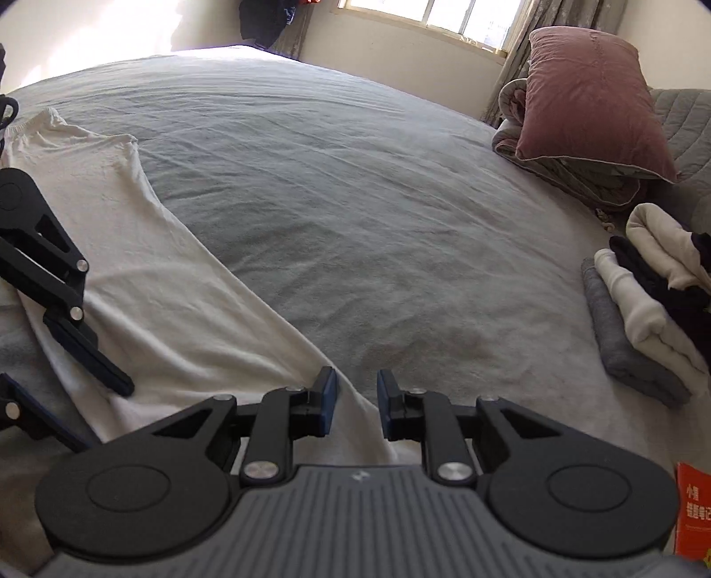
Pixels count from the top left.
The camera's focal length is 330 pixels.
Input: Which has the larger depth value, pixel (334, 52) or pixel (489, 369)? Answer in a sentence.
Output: It would be pixel (334, 52).
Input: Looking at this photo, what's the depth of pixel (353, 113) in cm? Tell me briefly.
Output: About 67.4 cm.
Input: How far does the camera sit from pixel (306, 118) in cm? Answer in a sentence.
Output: Its depth is about 54.5 cm.
